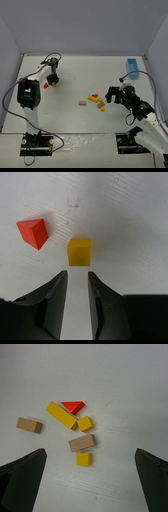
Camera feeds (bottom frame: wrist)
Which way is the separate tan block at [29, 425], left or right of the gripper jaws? In the photo, the separate tan block at [29, 425] is found to the left of the gripper.
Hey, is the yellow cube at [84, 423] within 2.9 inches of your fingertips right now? Nope.
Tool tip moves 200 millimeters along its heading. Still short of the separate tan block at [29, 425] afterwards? Nope.
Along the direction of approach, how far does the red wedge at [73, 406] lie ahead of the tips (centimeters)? Along the gripper's pointing direction, the red wedge at [73, 406] lies ahead of the fingertips by 16.0 centimeters.
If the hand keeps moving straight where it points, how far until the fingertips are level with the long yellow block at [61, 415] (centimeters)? Ignoring sideways offset, the long yellow block at [61, 415] is ahead of the fingertips along the approach axis by 15.0 centimeters.
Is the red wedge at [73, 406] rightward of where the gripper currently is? Nope.
